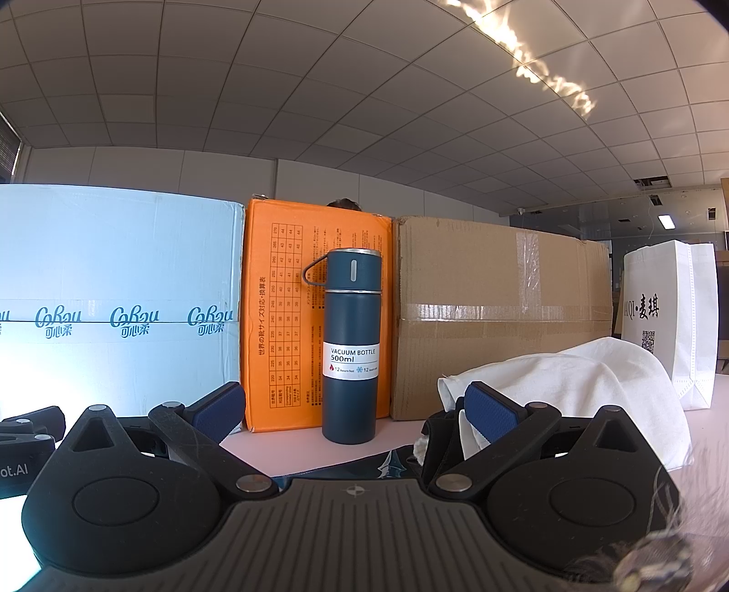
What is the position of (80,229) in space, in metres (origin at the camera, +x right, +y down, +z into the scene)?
(-0.275, -0.075, 0.256)

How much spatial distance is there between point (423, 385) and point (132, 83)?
10.141ft

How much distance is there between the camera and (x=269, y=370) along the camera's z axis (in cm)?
39.7

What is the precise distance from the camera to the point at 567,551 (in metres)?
0.03

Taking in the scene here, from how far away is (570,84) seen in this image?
1837 mm

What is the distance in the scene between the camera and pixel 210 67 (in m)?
1.97

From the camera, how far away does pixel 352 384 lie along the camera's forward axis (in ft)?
1.22

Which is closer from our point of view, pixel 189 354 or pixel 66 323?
pixel 66 323

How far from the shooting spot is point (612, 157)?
9.075ft

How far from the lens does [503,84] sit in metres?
2.10

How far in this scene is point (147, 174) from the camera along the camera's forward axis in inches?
125.76

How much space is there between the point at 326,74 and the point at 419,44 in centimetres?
77.8

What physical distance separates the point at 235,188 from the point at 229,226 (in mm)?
3801

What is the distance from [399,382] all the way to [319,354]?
11.3 cm

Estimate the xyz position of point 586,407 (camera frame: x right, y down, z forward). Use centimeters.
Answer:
(16.9, 7.5, 19.5)

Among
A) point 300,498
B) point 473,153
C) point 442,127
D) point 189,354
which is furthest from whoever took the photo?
point 473,153

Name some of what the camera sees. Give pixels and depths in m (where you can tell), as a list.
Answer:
- dark blue vacuum bottle (351, 345): 0.372 m
- orange box (291, 318): 0.410 m
- dark printed cloth (391, 461): 0.320 m
- white bag (670, 318)
- brown carton (501, 318): 0.454 m
- crumpled white garment (592, 387): 0.215 m

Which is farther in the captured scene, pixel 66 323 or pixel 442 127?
pixel 442 127
